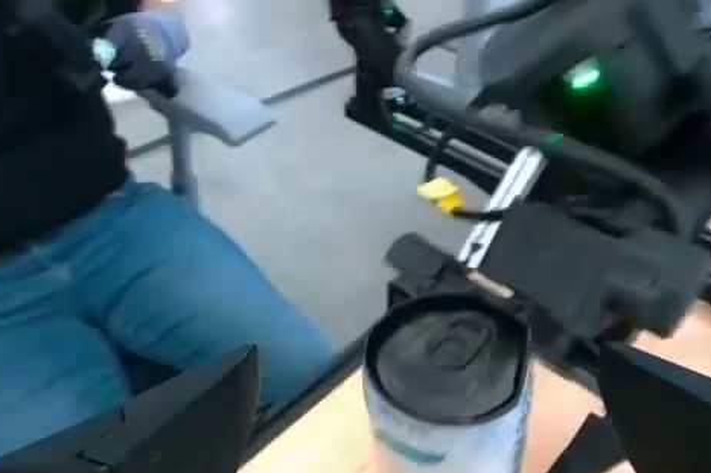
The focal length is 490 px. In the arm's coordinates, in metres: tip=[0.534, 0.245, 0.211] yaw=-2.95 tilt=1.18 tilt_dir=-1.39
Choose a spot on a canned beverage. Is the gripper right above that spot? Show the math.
Canned beverage: pixel (448, 388)
Going straight down, the gripper lands at: (418, 461)
Gap right in the image ≈ 0.008 m
Gap up in the image ≈ 0.014 m
Image right, in the arm's axes = (cos(yaw), sin(yaw)) = (cos(-2.95), sin(-2.95)) = (-0.982, -0.190)
Image up, in the arm's axes = (-sin(yaw), cos(yaw)) = (0.190, -0.982)
Move = gap right × image right + gap up × image up = 0.008 × (-0.982, -0.190) + 0.014 × (0.190, -0.982) = (-0.005, -0.015) m
New position = tip + move = (0.534, 0.245) + (-0.005, -0.015) = (0.529, 0.230) m
Length of the move = √((-0.005)² + (-0.015)²) = 0.016 m
Lined up (within 0.02 m)? 0.016 < 0.02, so yes
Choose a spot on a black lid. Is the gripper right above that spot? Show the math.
Black lid: pixel (448, 342)
Going straight down, the gripper lands at: (418, 461)
Gap right in the image ≈ 0.009 m
Gap up in the image ≈ 0.030 m
Image right, in the arm's axes = (cos(yaw), sin(yaw)) = (cos(-2.95), sin(-2.95)) = (-0.982, -0.190)
Image up, in the arm's axes = (-sin(yaw), cos(yaw)) = (0.190, -0.982)
Move = gap right × image right + gap up × image up = 0.009 × (-0.982, -0.190) + 0.030 × (0.190, -0.982) = (-0.003, -0.031) m
New position = tip + move = (0.534, 0.245) + (-0.003, -0.031) = (0.531, 0.214) m
Length of the move = √((-0.003)² + (-0.031)²) = 0.031 m
Lined up (within 0.02 m)? 0.031 ≥ 0.02, so no
